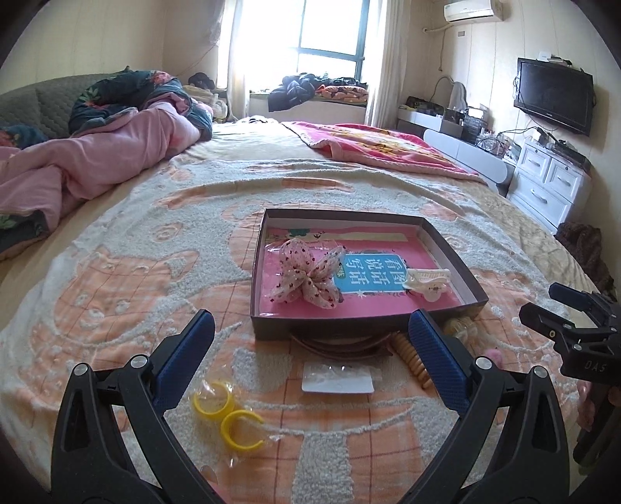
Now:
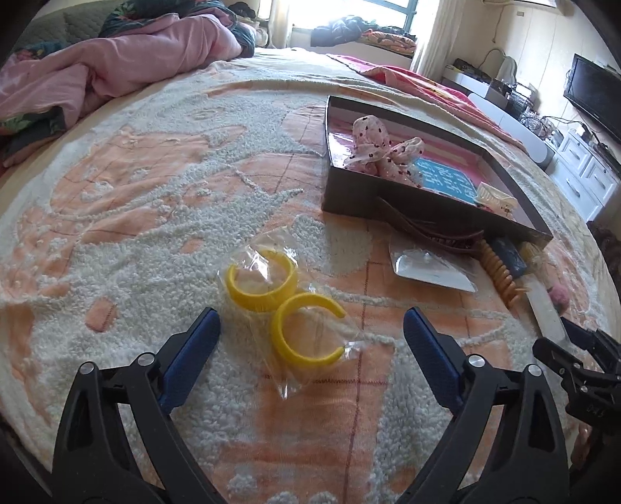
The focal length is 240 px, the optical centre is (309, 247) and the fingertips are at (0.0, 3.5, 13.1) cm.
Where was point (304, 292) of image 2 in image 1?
[239, 409]
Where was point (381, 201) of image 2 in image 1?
[293, 335]
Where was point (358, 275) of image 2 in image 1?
[279, 390]
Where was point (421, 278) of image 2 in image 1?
[325, 390]
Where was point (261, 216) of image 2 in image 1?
[212, 352]
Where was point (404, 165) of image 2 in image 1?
[324, 282]
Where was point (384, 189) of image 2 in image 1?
[295, 326]
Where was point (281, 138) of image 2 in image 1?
[226, 265]
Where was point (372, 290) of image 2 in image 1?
[289, 400]
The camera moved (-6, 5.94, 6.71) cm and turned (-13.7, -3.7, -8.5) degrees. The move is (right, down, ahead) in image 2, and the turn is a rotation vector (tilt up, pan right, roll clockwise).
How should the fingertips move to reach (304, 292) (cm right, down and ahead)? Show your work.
In image 1: (239, 409)
Lens distortion: too large to triangulate
Depth by eye ~ 12.6 cm
Right of the camera = (x - centre x) * depth / focal length = (304 - 309) * 12.6 / 240 = -0.3 cm
Down from the camera = (y - centre y) * depth / focal length = (292 - 247) * 12.6 / 240 = 2.4 cm
Offset = (right, down, depth) - fingertips = (-0.3, 2.4, 12.6) - (0.0, 3.5, 13.1) = (-0.3, -1.1, -0.5) cm
Is that point where the fingertips would close? maybe
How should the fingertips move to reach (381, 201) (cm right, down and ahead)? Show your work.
In image 1: (293, 335)
Lens distortion: small
Corrected for the turn = (293, 335) rotated by (13.7, 3.7, 8.5) degrees = (301, 272)
Shift in x = 301 - 381 = -80 px
Pixels from centre = 301 - 309 = -8 px
Depth = (focal length * move right - pixels from centre * move ahead) / shift = (240 * (-6) - (-8) * 6.71) / (-80) = (-1440 - (-53.68)) / (-80) = -1386.32 / (-80) = 17.3 cm
Right of the camera ~ 5.5 cm
Down from the camera ~ -3.5 cm
Offset = (right, down, depth) - fingertips = (5.5, -3.5, 17.3) - (0.0, 3.5, 13.1) = (5.5, -7.0, 4.2) cm
Is that point where the fingertips would close? no
